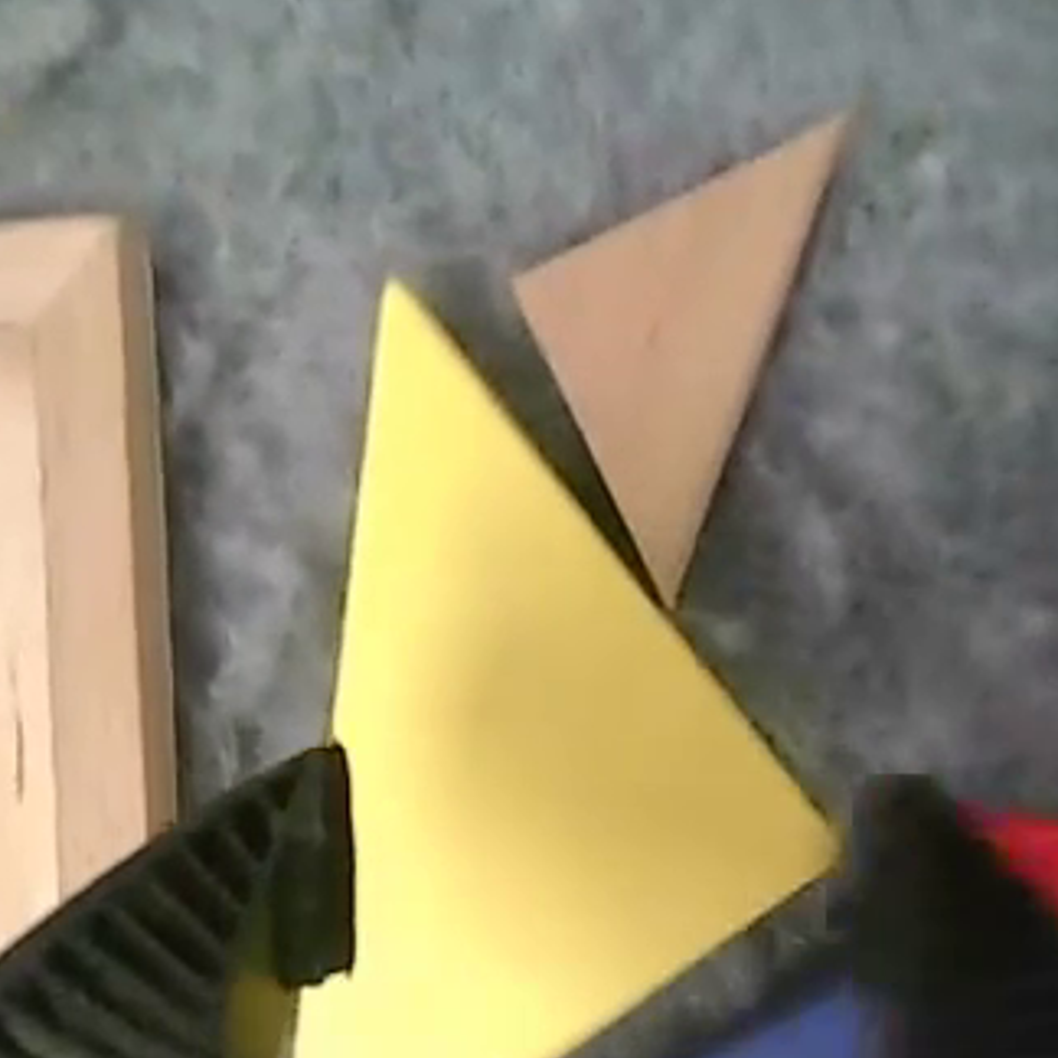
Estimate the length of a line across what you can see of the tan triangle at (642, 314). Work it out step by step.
True span ≈ 2.4 cm
Opposite edges: (527, 271), (766, 361)
Apparent span = √((766 − 527)² + (361 − 271)²) = 255 px
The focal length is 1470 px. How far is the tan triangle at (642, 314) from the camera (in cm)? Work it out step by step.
Depth = focal length × true span ÷ apparent span = 1470 × 2.4 ÷ 255 = 13.8 cm
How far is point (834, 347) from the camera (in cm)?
14.5
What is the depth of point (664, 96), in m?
0.147
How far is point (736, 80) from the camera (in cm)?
14.6
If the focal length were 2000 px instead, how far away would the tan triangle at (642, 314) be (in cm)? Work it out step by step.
Depth = focal length × true span ÷ apparent span = 2000 × 2.4 ÷ 255 = 18.8 cm
